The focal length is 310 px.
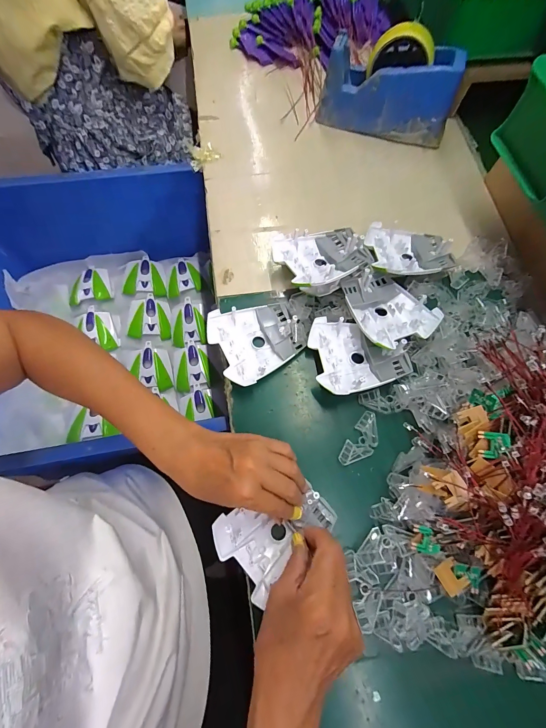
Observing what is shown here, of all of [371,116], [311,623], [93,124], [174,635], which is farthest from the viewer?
[93,124]

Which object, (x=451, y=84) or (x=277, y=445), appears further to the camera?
(x=451, y=84)

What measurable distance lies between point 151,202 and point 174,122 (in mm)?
182

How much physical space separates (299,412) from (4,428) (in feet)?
1.912

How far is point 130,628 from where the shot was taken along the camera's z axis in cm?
31.0

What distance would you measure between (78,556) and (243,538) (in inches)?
6.58

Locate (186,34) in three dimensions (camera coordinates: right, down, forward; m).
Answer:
(-0.195, -0.744, 0.693)

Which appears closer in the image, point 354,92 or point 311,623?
point 311,623

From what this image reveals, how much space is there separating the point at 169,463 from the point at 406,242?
41.4cm

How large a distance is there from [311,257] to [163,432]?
0.284 meters

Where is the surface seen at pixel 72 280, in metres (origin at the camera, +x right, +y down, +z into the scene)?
(-0.459, -0.192, 0.702)

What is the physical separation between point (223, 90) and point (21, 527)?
69.5 centimetres

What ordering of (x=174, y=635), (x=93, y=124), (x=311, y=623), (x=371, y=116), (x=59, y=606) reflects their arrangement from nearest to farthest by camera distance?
(x=311, y=623) → (x=59, y=606) → (x=174, y=635) → (x=371, y=116) → (x=93, y=124)

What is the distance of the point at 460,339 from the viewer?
379 millimetres

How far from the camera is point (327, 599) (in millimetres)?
227

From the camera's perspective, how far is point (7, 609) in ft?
0.682

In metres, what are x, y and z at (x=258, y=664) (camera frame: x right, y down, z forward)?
(-0.011, 0.220, 0.225)

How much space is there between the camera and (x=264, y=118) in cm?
52.3

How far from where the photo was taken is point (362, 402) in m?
0.368

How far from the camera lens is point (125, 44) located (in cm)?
46.9

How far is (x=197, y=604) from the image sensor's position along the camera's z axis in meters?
0.427

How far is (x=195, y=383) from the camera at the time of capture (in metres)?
0.624

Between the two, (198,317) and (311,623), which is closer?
(311,623)
